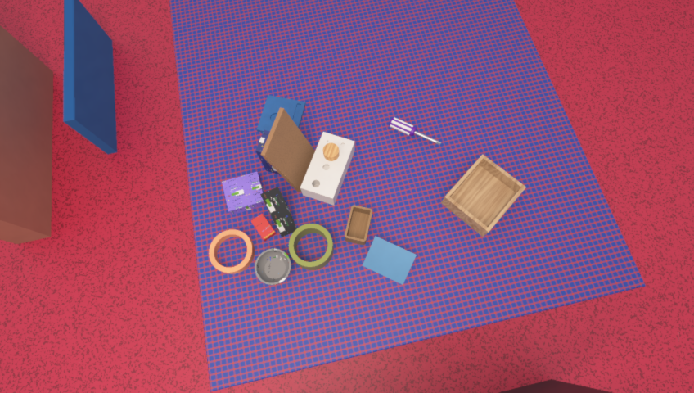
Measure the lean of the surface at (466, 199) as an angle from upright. About 90 degrees
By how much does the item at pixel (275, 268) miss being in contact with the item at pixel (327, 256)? About 0.007 meters
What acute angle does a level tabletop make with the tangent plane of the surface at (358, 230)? About 0 degrees
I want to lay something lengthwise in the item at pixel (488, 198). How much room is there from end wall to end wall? About 0.129 meters
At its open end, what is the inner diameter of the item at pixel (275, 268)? About 0.072 meters
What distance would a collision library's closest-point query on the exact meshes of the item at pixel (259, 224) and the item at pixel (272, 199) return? About 0.008 meters
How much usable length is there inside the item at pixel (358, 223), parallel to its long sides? About 0.070 meters
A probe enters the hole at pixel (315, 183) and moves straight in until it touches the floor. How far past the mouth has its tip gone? About 0.028 meters
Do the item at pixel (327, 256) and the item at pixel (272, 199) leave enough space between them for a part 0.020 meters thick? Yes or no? No
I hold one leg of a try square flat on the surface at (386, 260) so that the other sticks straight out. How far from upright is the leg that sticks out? About 24 degrees
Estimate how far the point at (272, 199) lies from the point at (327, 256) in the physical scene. About 0.174 meters
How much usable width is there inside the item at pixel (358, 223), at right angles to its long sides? About 0.040 meters
